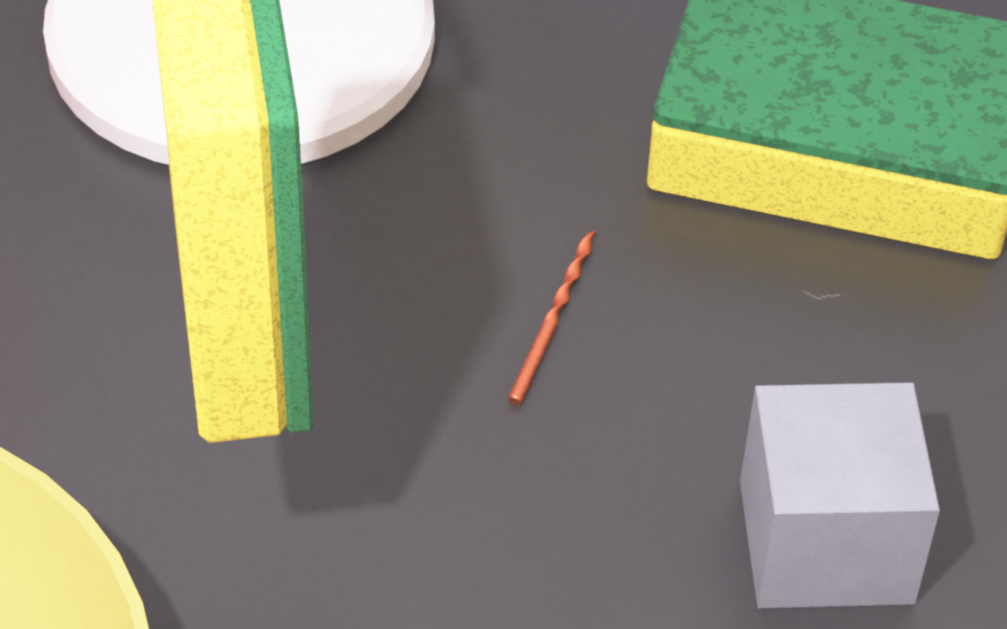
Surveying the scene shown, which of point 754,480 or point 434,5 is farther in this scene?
point 434,5

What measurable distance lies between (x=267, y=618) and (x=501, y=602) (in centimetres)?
6.0

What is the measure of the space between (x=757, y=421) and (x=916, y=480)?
44 mm

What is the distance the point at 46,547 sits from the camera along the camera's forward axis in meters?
0.595

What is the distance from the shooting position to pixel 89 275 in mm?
705

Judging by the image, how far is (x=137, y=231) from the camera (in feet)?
2.350

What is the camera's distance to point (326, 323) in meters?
0.695

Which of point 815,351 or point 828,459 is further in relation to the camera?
point 815,351

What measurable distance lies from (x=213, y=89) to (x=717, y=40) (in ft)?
0.884

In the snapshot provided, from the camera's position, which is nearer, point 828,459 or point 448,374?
point 828,459

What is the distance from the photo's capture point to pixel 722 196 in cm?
72.5

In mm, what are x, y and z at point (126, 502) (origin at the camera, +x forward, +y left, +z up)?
(652, 99, -49)

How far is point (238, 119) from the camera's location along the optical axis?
48.4 centimetres

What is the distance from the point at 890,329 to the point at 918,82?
0.245ft

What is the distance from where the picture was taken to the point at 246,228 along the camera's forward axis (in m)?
0.505

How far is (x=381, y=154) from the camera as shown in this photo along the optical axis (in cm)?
74.0

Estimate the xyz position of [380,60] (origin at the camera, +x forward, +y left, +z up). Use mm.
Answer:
(746, 37, 76)
